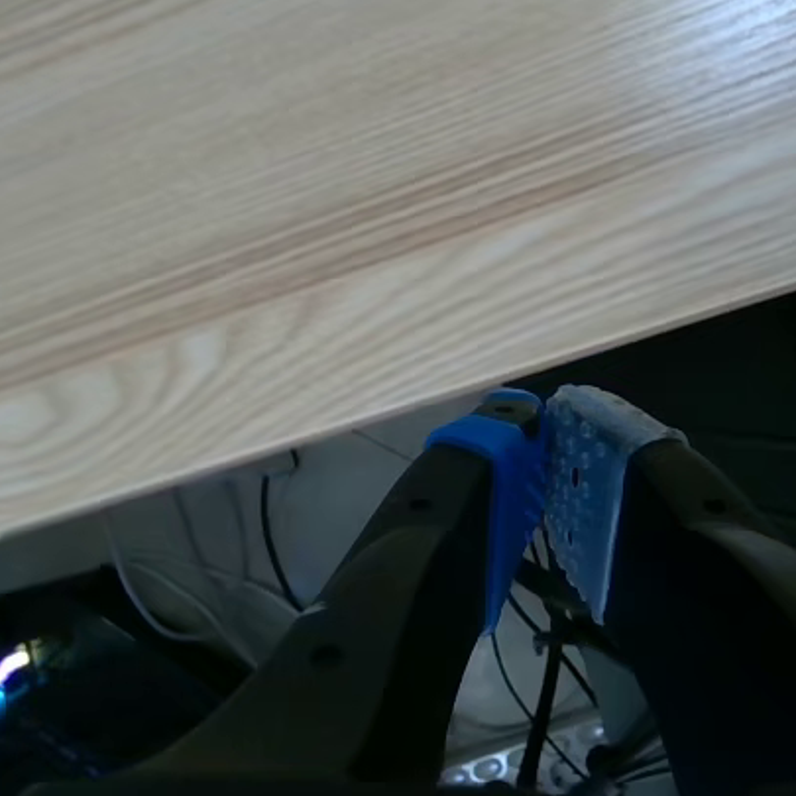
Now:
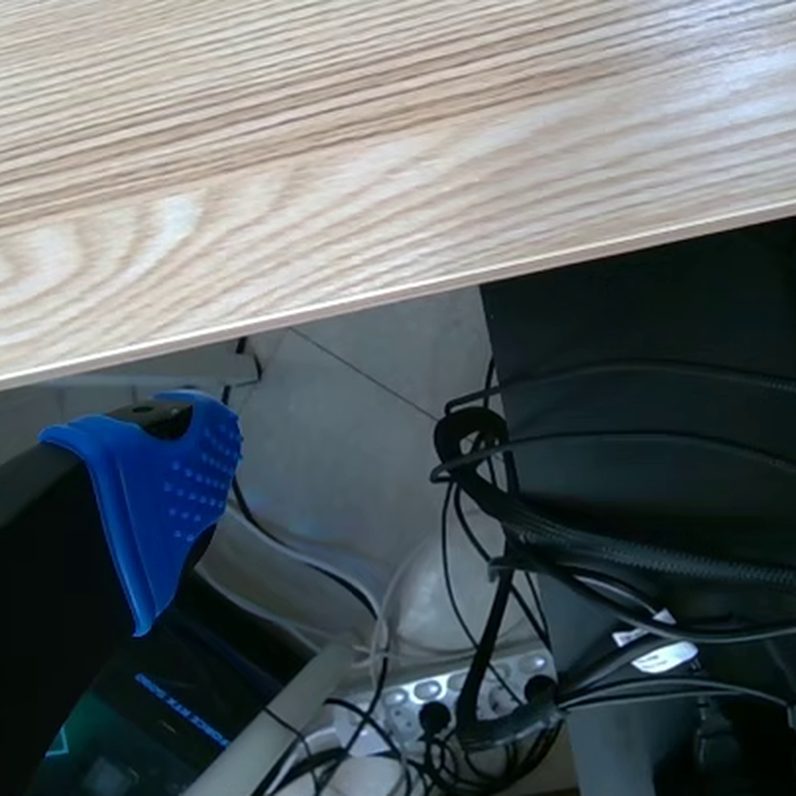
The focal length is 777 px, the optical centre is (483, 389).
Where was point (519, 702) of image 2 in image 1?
[582, 775]
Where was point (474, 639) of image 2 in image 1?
[529, 712]
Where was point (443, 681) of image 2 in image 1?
[502, 758]
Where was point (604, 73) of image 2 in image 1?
[581, 187]
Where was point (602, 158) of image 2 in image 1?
[587, 264]
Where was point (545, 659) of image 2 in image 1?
[603, 727]
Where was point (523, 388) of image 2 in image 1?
hidden
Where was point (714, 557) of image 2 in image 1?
hidden
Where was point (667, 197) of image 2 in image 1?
[652, 294]
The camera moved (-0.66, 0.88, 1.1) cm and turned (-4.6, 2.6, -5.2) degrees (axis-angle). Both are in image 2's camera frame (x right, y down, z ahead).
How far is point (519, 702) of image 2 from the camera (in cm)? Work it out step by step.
Same point in image 1: (582, 775)
Lens distortion: small
Corrected for the turn = (582, 775) rotated by (4.6, -2.6, 5.2) degrees = (512, 704)
Disparity in x = 512 - 519 = -7 px, too small to triangulate
Depth by eye: about 82.9 cm
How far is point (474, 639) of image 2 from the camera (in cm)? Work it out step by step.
Same point in image 1: (529, 712)
Lens distortion: small
Corrected for the turn = (529, 712) rotated by (4.6, -2.6, 5.2) degrees = (467, 642)
Disparity in x = 467 - 474 = -7 px, too small to triangulate
Depth by eye: about 87.0 cm
